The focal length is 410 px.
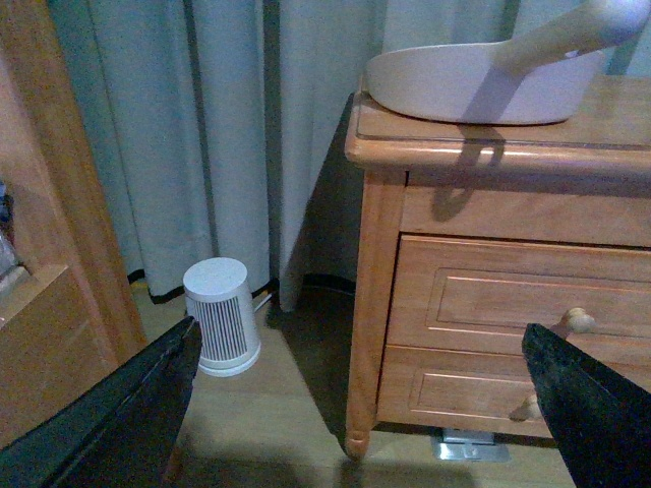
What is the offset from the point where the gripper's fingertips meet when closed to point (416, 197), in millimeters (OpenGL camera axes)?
(71, 67, -255)

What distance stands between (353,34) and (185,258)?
54.9 centimetres

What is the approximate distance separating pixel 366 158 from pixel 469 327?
0.735 feet

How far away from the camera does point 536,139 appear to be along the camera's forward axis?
0.33 meters

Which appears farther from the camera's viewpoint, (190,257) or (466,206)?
(190,257)

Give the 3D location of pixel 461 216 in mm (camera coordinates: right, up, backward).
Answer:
(122, 30, -363)

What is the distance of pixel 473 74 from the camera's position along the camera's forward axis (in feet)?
1.08

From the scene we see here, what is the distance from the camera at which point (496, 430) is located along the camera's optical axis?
1.716 ft

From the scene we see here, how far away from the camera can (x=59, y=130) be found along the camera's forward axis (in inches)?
12.82

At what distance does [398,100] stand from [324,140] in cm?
35.5

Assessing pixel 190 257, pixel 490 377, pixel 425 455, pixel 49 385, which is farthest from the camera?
pixel 190 257

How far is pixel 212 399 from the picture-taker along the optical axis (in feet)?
2.33

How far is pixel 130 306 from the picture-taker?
0.44 metres

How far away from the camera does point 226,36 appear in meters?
0.63

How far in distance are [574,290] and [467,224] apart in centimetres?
13.3

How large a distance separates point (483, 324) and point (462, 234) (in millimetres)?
117

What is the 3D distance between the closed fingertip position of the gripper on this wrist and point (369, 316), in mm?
342

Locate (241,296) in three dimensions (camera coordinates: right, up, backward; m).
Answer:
(-0.148, -0.083, -0.720)

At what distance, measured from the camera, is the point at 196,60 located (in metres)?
0.68

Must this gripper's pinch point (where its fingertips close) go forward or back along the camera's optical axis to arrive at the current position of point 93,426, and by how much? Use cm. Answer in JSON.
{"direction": "back", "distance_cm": 3.6}

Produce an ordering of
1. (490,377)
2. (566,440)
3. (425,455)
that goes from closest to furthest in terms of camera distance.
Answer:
(566,440), (490,377), (425,455)

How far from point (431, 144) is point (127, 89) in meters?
0.57

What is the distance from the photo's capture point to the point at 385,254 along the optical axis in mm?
392

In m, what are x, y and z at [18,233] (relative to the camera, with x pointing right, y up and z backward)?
(-0.252, 0.013, -0.331)

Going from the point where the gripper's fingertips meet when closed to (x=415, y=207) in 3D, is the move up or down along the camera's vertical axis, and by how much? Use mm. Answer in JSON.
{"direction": "up", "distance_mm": 58}

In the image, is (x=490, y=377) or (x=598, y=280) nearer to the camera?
(x=598, y=280)
